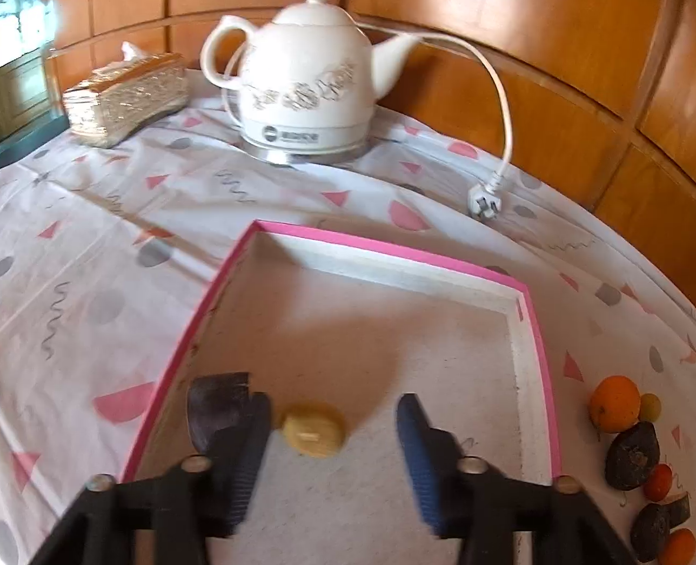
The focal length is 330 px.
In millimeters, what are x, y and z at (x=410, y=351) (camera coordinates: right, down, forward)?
(36, 39, 186)

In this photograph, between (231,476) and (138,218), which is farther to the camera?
(138,218)

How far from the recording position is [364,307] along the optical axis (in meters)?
0.204

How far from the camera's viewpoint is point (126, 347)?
0.531 ft

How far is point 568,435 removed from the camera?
0.165 meters

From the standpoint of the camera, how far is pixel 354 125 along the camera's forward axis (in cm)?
32.0

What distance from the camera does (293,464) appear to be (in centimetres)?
13.4

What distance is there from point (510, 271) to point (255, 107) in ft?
0.929

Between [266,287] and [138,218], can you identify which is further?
[138,218]

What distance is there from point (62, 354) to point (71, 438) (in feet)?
0.195

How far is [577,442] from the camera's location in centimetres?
16.3

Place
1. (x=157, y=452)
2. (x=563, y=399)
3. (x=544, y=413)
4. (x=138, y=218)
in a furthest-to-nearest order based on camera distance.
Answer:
(x=138, y=218) → (x=563, y=399) → (x=544, y=413) → (x=157, y=452)

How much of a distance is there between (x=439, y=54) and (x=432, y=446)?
419 millimetres

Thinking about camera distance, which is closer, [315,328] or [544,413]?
[544,413]

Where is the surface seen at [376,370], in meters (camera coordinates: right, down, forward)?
(0.016, 0.047, 0.175)

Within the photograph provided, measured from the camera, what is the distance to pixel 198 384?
0.124 m

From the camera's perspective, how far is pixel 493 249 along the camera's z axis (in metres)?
0.263

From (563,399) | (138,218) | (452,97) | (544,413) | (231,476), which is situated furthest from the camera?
(452,97)

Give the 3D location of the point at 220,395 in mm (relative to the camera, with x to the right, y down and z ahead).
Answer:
(-51, 45, 121)

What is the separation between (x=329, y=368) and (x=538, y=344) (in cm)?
12.3

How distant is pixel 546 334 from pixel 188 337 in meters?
0.240

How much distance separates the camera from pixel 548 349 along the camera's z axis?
21.0 centimetres

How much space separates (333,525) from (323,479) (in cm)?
2.3
